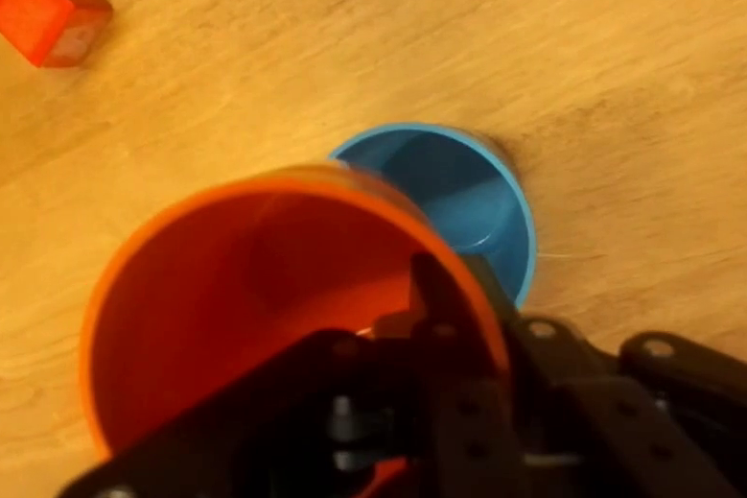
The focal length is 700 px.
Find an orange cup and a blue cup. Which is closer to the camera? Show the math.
Orange cup: at (268, 262), depth ~ 20.1 cm
Blue cup: at (447, 169), depth ~ 28.1 cm
Compare the depths: 20.1 < 28.1
Closer: orange cup
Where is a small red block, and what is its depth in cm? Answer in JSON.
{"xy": [51, 12], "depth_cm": 30.9}
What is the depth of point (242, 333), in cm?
19.5
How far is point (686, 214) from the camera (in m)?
0.271
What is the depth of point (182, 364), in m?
0.172
